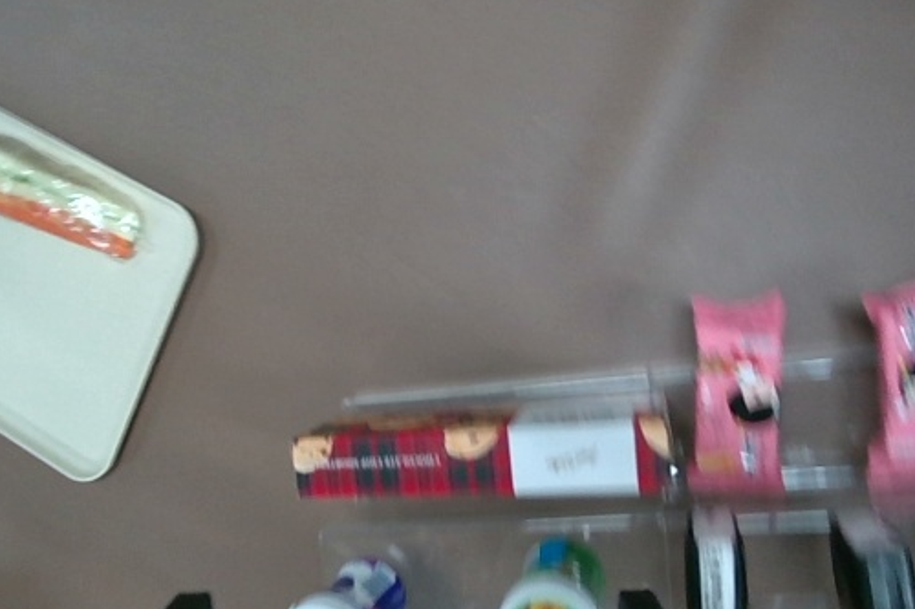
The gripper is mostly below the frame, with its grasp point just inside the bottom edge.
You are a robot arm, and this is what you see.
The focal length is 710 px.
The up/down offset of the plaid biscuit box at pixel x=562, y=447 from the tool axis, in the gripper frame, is 32 millimetres down.
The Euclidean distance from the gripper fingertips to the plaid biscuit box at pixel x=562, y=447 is 267 millimetres.
